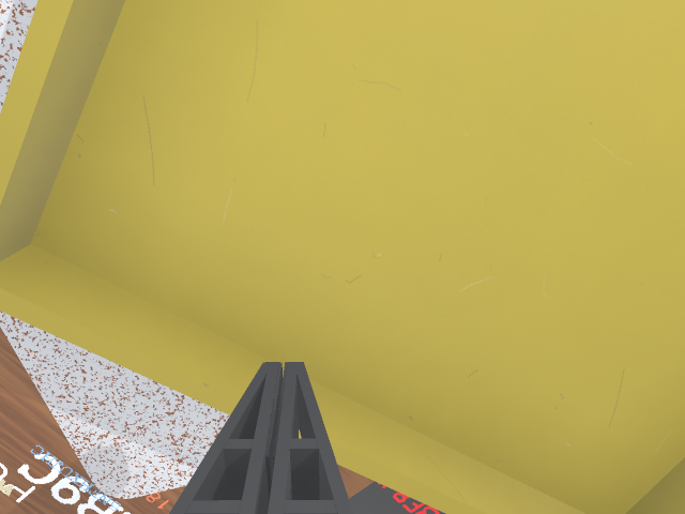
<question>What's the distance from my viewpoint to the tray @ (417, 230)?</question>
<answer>5.9 in.</answer>
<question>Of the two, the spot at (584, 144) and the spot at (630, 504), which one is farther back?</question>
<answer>The spot at (630, 504).</answer>
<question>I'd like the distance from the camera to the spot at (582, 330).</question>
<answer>6.5 in.</answer>
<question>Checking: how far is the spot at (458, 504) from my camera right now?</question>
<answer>6.2 in.</answer>
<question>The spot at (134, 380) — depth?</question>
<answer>6.7 in.</answer>
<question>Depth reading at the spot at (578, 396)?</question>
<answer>6.9 in.</answer>
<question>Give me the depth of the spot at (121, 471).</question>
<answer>7.2 in.</answer>
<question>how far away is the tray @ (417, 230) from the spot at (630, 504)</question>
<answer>5.7 in.</answer>
